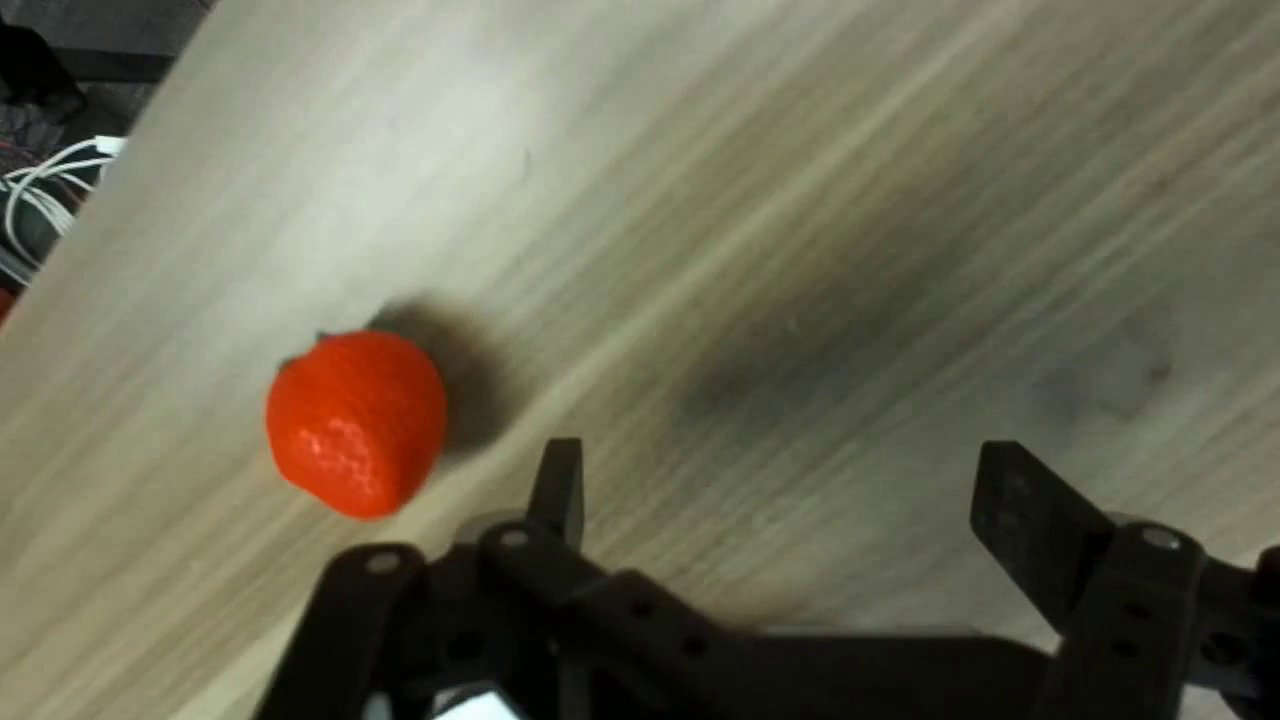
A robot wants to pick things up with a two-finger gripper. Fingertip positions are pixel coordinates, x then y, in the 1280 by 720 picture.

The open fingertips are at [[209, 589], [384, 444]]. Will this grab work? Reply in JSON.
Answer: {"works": false, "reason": "finger_hits_object"}

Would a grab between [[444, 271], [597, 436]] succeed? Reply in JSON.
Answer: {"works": false, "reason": "misses"}

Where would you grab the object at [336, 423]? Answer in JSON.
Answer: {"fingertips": [[290, 311], [471, 484]]}

